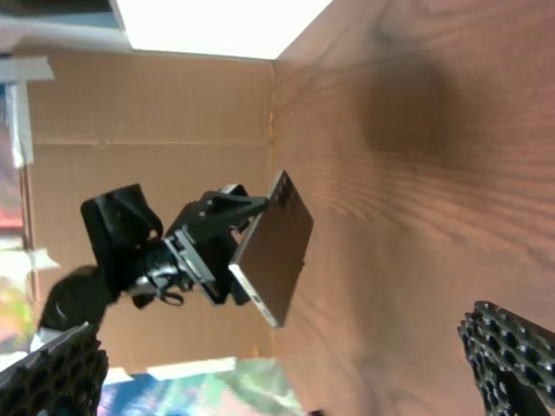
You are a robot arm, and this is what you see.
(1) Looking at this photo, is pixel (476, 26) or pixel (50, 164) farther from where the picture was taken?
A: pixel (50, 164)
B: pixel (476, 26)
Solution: A
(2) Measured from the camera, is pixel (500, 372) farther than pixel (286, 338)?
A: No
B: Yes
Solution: A
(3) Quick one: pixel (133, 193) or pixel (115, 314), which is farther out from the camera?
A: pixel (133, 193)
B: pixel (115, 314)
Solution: B
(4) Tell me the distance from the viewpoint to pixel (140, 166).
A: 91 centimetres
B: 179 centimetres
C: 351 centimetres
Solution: A
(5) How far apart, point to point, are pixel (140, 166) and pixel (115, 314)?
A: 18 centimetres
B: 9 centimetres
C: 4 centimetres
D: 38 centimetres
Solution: D
